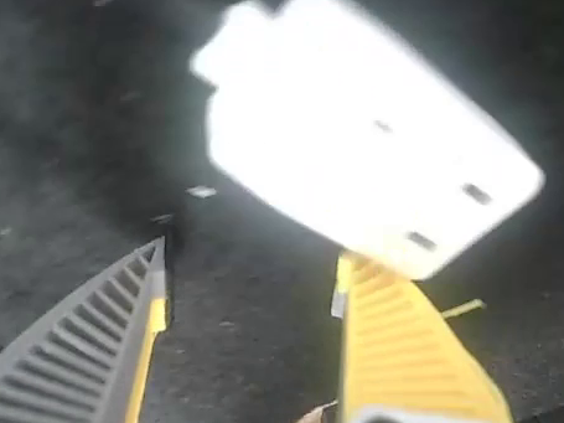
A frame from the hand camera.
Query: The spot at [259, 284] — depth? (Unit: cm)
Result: 13.9 cm.
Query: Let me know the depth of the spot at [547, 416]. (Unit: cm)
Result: 19.4 cm.
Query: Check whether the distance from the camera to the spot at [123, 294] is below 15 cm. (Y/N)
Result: Y.
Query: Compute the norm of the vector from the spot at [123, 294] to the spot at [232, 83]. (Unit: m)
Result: 0.044 m.
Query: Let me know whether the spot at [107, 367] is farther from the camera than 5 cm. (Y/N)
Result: Y.
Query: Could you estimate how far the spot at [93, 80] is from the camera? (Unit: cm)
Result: 10.0 cm.
